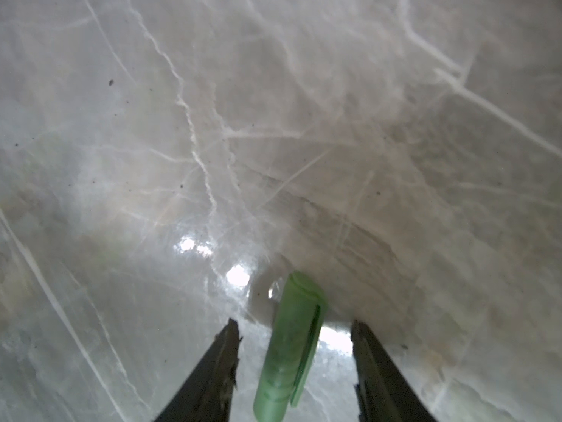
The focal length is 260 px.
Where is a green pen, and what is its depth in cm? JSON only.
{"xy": [302, 307], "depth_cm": 9.1}
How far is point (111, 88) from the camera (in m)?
0.099
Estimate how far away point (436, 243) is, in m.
0.086
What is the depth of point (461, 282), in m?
0.087
